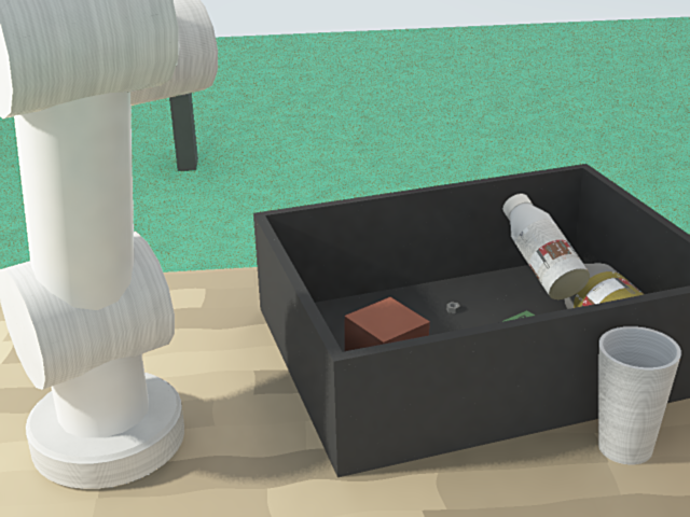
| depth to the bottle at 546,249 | 39 inches |
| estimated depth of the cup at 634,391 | 31 inches |
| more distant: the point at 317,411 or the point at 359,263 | The point at 359,263 |
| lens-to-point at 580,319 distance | 32 inches |
